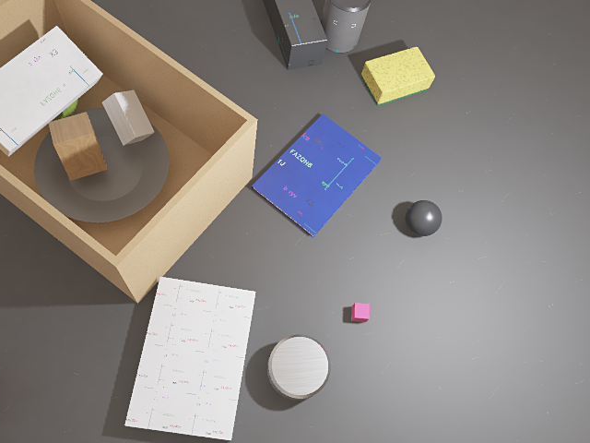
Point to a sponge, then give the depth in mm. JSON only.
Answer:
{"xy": [396, 76], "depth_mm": 942}

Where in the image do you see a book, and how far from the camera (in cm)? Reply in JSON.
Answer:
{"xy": [192, 360], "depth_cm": 74.2}

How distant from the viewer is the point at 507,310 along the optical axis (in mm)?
845

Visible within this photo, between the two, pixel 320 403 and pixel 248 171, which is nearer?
pixel 320 403

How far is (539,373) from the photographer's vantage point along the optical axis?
0.81 m

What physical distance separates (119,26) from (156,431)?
546 mm

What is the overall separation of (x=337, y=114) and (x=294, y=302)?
0.34 meters

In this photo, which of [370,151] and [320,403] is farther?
[370,151]

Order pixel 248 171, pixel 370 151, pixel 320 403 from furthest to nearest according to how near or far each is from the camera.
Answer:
1. pixel 370 151
2. pixel 248 171
3. pixel 320 403

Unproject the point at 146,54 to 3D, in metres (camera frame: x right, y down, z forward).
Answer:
(-0.206, -0.231, 0.765)

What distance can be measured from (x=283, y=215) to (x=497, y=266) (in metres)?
0.35

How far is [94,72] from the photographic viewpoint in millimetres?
801

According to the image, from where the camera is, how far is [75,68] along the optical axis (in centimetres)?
78.9

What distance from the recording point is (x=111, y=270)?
68.7cm

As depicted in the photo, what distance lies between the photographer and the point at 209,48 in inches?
38.10

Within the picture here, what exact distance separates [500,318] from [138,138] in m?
0.62

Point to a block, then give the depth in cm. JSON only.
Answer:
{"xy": [128, 117], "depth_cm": 81.8}

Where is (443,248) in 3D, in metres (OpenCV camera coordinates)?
(0.237, 0.043, 0.873)

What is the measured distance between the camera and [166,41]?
962mm

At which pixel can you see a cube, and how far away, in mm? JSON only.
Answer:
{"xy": [360, 312], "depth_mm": 794}

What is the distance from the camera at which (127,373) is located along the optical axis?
29.42 inches
